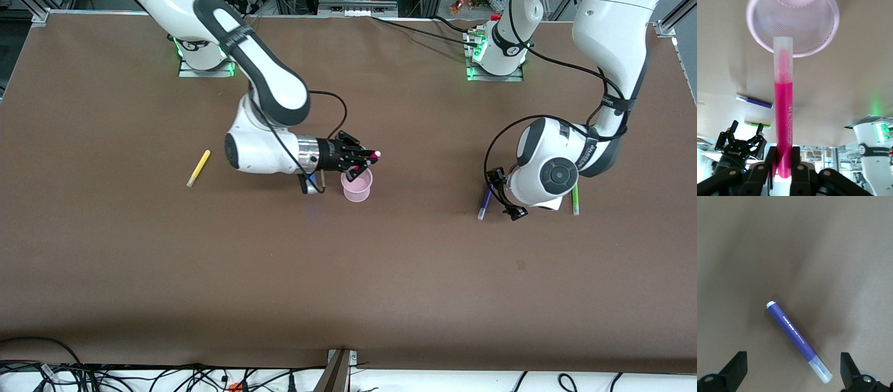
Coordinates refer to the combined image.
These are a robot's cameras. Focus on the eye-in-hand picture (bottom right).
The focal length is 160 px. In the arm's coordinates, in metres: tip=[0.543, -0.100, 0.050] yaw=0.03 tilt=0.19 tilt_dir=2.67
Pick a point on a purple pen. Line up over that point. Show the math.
Purple pen: at (798, 340)
Going straight down, the gripper lands at: (802, 341)
Offset right in the picture ≈ -0.006 m
Offset up in the picture ≈ 0.001 m
Picture right, in the arm's axes = (cos(yaw), sin(yaw)) = (cos(0.03), sin(0.03)) = (1.000, 0.030)
Picture up, in the arm's axes = (-sin(yaw), cos(yaw)) = (-0.030, 1.000)
Move = offset right × picture right + offset up × picture up = -0.006 × (1.000, 0.030) + 0.001 × (-0.030, 1.000) = (-0.006, 0.001) m
New position = tip + move = (0.543, -0.100) + (-0.006, 0.001) = (0.537, -0.099) m
Length of the move = √((-0.006)² + 0.001²) = 0.006 m
Lined up already (within 0.02 m)? 0.006 < 0.02, so yes
